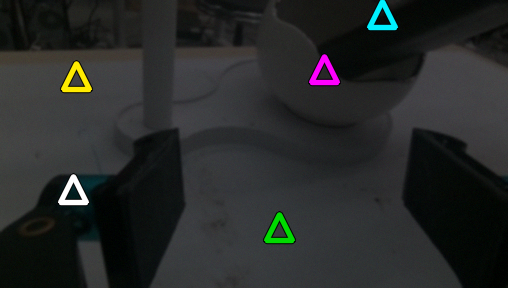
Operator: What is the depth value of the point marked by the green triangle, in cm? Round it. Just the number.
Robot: 21
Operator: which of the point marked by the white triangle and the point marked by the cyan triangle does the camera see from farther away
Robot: point marked by the cyan triangle
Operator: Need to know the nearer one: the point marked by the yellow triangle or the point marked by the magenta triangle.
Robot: point marked by the magenta triangle
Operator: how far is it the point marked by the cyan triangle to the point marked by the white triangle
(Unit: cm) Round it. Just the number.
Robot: 19
